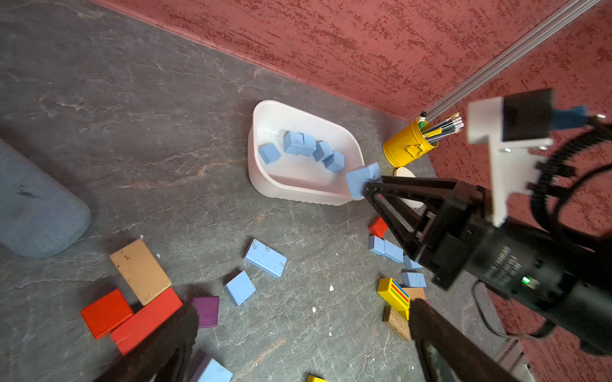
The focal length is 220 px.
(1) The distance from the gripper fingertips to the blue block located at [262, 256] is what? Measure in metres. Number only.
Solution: 0.233
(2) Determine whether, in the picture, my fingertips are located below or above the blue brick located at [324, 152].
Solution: below
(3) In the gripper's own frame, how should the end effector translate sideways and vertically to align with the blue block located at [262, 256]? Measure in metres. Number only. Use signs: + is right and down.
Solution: [-0.060, 0.137]
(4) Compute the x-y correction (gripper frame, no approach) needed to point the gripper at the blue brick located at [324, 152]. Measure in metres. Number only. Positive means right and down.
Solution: [0.044, 0.051]
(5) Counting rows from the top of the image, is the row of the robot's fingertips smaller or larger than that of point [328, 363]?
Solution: smaller
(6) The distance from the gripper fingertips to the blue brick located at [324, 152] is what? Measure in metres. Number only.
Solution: 0.384
